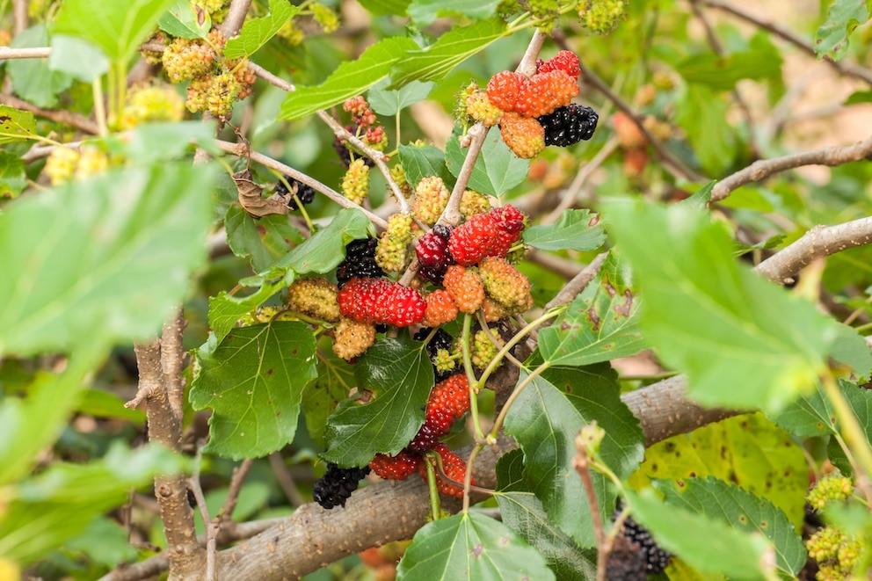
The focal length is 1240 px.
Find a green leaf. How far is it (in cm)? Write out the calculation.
Position in the image: (719, 311)
Endpoints: (612, 204), (798, 394)
Size in pixels = √((798 - 612)² + (394 - 204)²) = 266 px
Physical size ≈ 5.9 cm
Depth = focal length × physical size / size in pixels = 1240 × 5.9 / 266 = 27.5 cm
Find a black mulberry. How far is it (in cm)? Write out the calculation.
Position in the image: (569, 125)
Endpoints: (545, 131), (599, 117)
Size in pixels = √((599 - 545)² + (131 - 117)²) = 56 px
Physical size ≈ 1.8 cm
Depth = focal length × physical size / size in pixels = 1240 × 1.8 / 56 = 39.9 cm
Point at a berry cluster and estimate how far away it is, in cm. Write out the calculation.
Position in the image: (534, 106)
Endpoints: (465, 108), (590, 108)
Size in pixels = 590 - 465 = 125 px
Physical size ≈ 3.9 cm
Depth = focal length × physical size / size in pixels = 1240 × 3.9 / 125 = 38.7 cm
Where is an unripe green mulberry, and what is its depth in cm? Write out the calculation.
Position in the image: (395, 243)
Endpoints: (387, 271), (403, 214)
Size in pixels = √((403 - 387)² + (271 - 214)²) = 59 px
Physical size ≈ 1.9 cm
Depth = focal length × physical size / size in pixels = 1240 × 1.9 / 59 = 39.9 cm
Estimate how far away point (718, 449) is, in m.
0.509
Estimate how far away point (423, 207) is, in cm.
40.2
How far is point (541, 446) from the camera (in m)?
0.389
